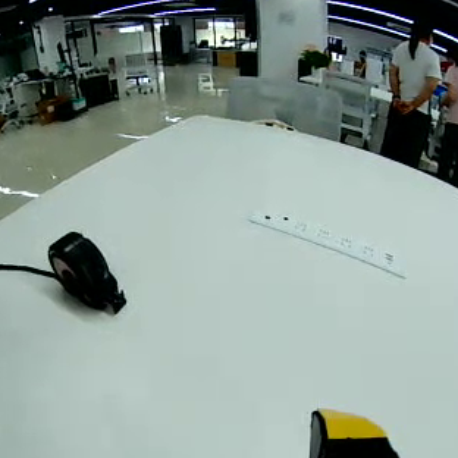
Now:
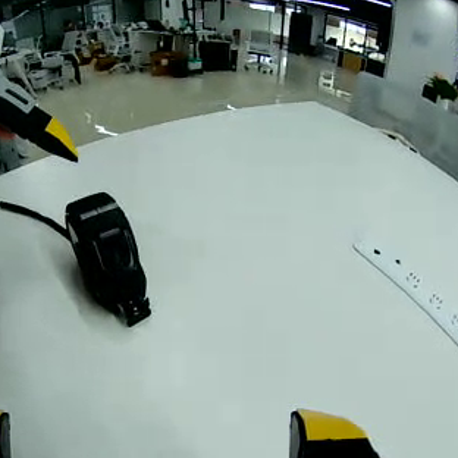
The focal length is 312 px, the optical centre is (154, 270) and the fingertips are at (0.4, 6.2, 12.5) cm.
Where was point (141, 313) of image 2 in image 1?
[120, 303]
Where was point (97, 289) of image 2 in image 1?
[88, 297]
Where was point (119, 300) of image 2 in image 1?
[104, 299]
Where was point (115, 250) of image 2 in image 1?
[96, 266]
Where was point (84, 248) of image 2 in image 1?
[76, 271]
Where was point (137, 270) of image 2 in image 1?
[110, 277]
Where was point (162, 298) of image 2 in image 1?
[133, 291]
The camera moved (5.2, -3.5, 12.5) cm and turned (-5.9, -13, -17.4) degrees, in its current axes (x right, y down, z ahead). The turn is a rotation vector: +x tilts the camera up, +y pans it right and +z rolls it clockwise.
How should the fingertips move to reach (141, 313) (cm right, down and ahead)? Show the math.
Same point in image 1: (120, 303)
Lens distortion: small
Without the rotation = (120, 303) rotated by (5.9, 13, 17.4) degrees = (187, 270)
Parallax in x = 187 - 141 = 46 px
Pixels from centre = 187 - 154 = 33 px
Depth = (focal length · move right - pixels from centre · move ahead) / parallax = (312 · 5.2 - 33 · 12.5) / 46 = (1622.4 - 412.5) / 46 = 1209.9 / 46 = 26.3 cm
Right of the camera = (x - centre x) · depth / focal length = (141 - 154) · 26.3 / 312 = -1.1 cm
Down from the camera = (y - centre y) · depth / focal length = (313 - 270) · 26.3 / 312 = 3.6 cm
From the fingertips = (right, down, depth) - fingertips = (-1.1, 3.6, 26.3) - (0.4, 6.2, 12.5) = (-1.5, -2.6, 13.8) cm
If I closed now, would that point be between the fingertips? no
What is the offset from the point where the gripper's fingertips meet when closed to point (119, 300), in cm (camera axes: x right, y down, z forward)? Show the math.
Same point in image 1: (104, 299)
Lens distortion: small
Without the rotation = (104, 299) rotated by (5.9, 13, 17.4) degrees = (173, 262)
Parallax in x = 173 - 119 = 54 px
Pixels from centre = 173 - 154 = 19 px
Depth = (focal length · move right - pixels from centre · move ahead) / parallax = (312 · 5.2 - 19 · 12.5) / 54 = (1622.4 - 237.5) / 54 = 1384.9 / 54 = 25.6 cm
Right of the camera = (x - centre x) · depth / focal length = (119 - 154) · 25.6 / 312 = -2.9 cm
Down from the camera = (y - centre y) · depth / focal length = (300 - 270) · 25.6 / 312 = 2.5 cm
From the fingertips = (right, down, depth) - fingertips = (-2.9, 2.5, 25.6) - (0.4, 6.2, 12.5) = (-3.3, -3.7, 13.1) cm
If I closed now, would that point be between the fingertips? no
